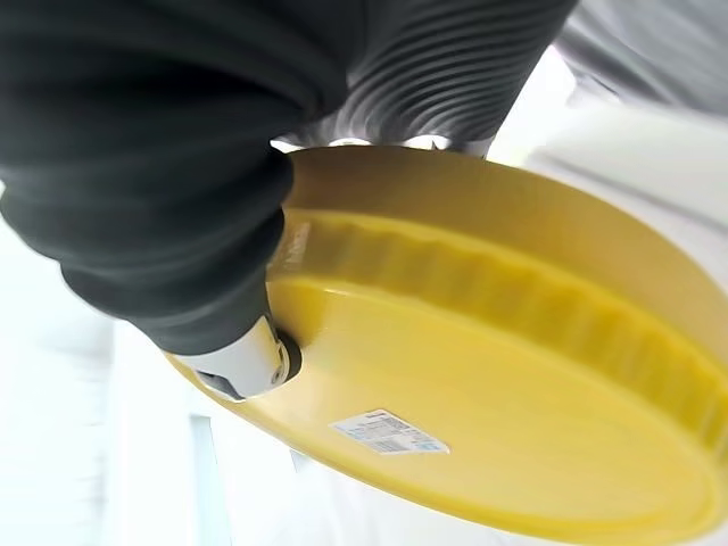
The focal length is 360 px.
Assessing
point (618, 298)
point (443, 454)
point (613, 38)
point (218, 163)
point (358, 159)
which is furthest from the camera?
point (613, 38)

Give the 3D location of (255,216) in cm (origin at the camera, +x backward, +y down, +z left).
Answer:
(-6.1, -1.3, 1.5)

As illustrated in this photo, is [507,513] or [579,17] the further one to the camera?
[579,17]

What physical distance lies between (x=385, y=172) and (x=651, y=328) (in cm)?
7.1

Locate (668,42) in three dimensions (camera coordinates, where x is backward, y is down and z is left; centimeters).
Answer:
(-25.2, -18.0, -23.4)

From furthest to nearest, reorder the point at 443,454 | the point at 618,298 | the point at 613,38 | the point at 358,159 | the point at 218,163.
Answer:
the point at 613,38 → the point at 443,454 → the point at 358,159 → the point at 618,298 → the point at 218,163

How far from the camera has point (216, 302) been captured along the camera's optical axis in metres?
0.067

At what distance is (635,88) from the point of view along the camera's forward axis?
0.333 metres

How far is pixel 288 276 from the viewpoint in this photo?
92 mm

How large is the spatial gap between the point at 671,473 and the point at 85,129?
0.578 feet

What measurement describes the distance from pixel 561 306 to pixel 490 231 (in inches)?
0.86

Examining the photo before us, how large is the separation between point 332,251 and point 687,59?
0.341 meters

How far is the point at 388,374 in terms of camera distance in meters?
0.139

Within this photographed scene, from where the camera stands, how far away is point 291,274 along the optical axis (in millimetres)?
91

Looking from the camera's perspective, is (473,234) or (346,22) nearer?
(346,22)

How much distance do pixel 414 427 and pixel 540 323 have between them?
109 mm

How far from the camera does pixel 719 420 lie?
89mm

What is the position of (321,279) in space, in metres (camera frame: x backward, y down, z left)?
(-0.087, -0.003, 0.006)

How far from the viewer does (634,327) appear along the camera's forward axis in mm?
76

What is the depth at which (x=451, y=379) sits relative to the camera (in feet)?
0.417

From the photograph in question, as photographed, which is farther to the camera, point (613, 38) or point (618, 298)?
point (613, 38)

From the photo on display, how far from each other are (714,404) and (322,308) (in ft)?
0.354

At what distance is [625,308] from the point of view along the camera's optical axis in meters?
0.075
